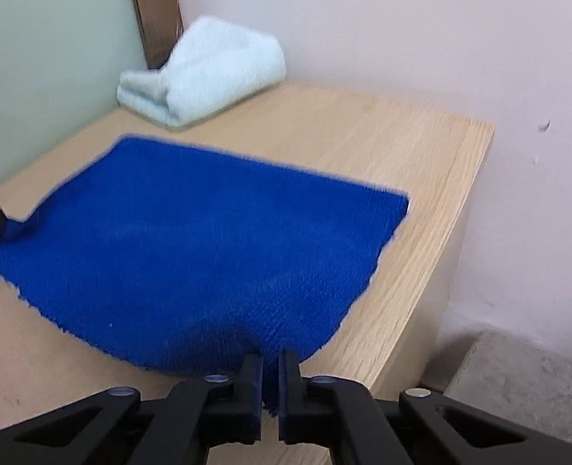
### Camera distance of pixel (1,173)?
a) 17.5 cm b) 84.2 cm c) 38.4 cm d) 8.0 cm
c

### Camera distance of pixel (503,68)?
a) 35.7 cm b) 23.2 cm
a

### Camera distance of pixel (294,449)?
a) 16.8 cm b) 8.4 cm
a

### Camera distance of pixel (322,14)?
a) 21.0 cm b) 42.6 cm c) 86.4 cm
b

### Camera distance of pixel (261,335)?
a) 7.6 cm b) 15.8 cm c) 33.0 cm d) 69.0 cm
b

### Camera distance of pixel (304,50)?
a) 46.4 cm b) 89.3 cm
a

